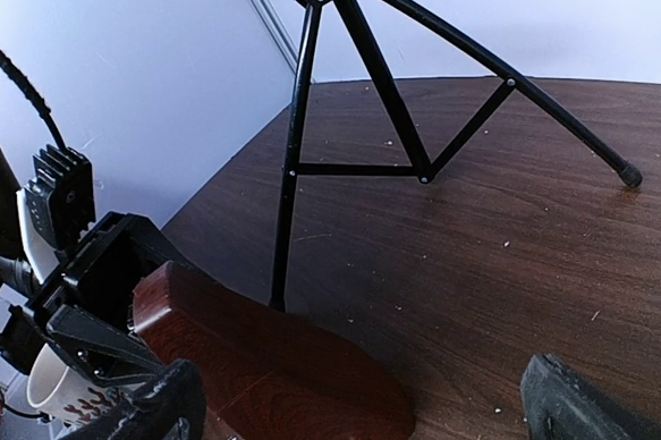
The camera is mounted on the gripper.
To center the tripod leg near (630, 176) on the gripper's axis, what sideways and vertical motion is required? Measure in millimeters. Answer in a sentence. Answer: The alignment correction needed for the tripod leg near (630, 176) in gripper coordinates is 247 mm to the right and 25 mm down.
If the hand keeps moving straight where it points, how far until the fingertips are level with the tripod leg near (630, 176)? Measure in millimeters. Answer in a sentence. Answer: The approach depth from the fingertips to the tripod leg near (630, 176) is about 205 mm.
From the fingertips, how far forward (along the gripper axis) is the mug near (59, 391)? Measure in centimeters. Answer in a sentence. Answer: Ignoring sideways offset, the mug near (59, 391) is ahead of the fingertips along the approach axis by 7.1 cm.
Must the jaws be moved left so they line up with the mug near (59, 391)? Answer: Yes.
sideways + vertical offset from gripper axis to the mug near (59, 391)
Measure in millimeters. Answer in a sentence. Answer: The alignment correction needed for the mug near (59, 391) in gripper coordinates is 254 mm to the left and 166 mm down.
